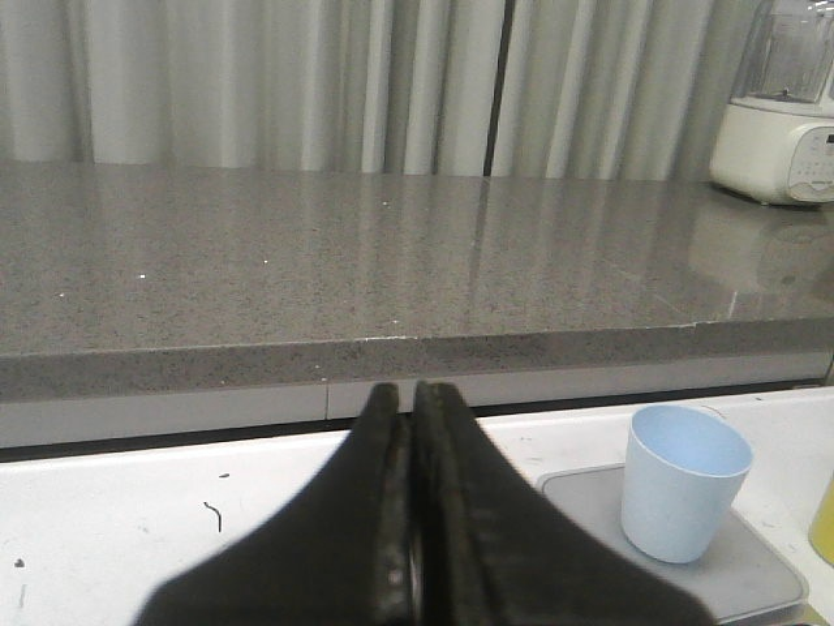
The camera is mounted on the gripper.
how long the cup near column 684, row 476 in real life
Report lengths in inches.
About 4.0 inches.
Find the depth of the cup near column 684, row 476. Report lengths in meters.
About 0.386 meters.
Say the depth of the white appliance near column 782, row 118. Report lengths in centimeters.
About 111.2 centimeters.
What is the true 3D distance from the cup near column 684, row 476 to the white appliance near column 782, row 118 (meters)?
About 0.951 meters.
